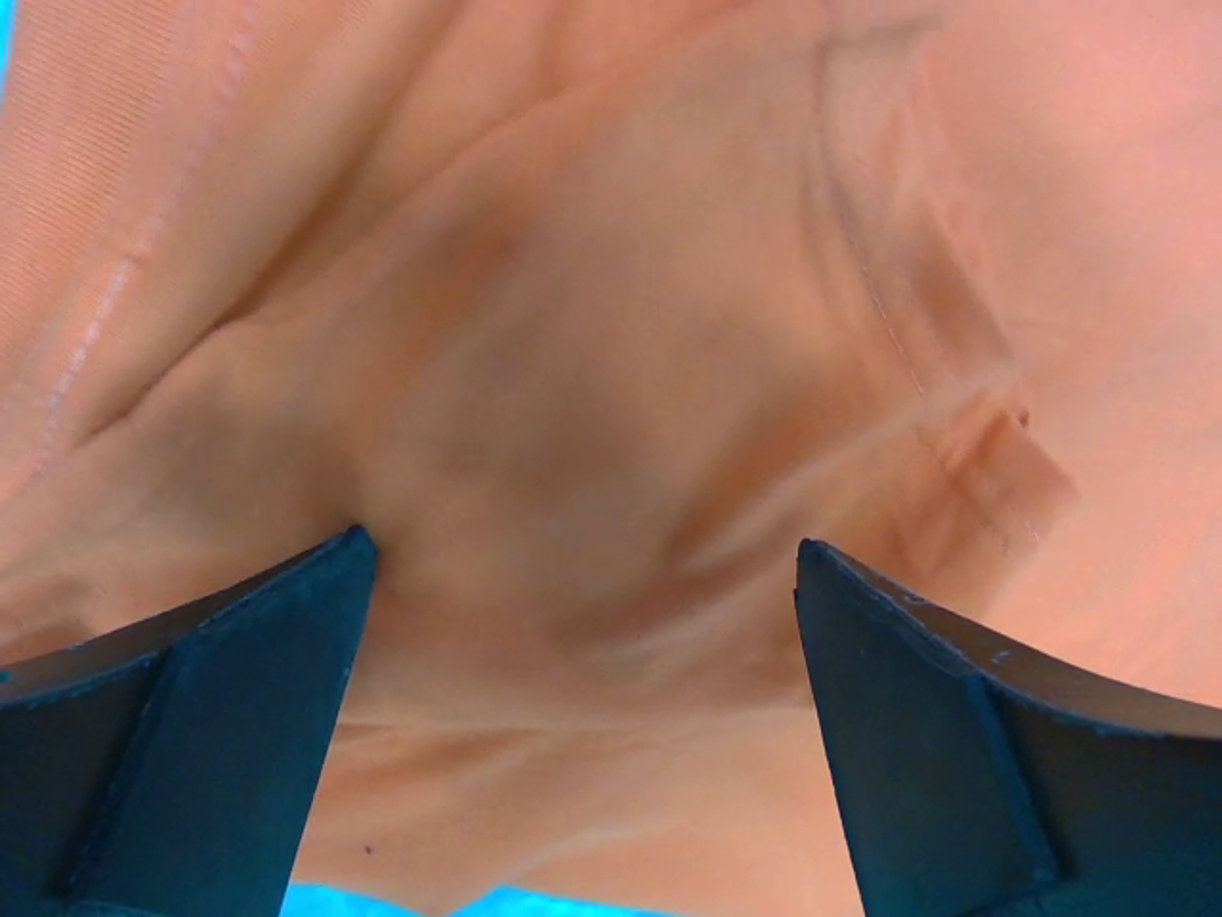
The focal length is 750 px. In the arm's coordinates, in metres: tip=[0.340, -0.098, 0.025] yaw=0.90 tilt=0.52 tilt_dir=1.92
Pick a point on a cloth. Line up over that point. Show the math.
Cloth: pixel (600, 300)
Going straight down, the gripper lands at: (568, 529)
Offset right in the picture ≈ 0.008 m
Offset up in the picture ≈ 0.047 m
Picture right, in the arm's axes = (cos(yaw), sin(yaw)) = (cos(0.90), sin(0.90)) = (0.622, 0.783)
Picture up, in the arm's axes = (-sin(yaw), cos(yaw)) = (-0.783, 0.622)
Move = offset right · picture right + offset up · picture up = 0.008 · (0.622, 0.783) + 0.047 · (-0.783, 0.622) = (-0.032, 0.035) m
New position = tip + move = (0.340, -0.098) + (-0.032, 0.035) = (0.308, -0.063) m
Distance to move = √((-0.032)² + 0.035²) = 0.047 m
Lined up already (within 0.02 m)? 0.047 ≥ 0.02, so no
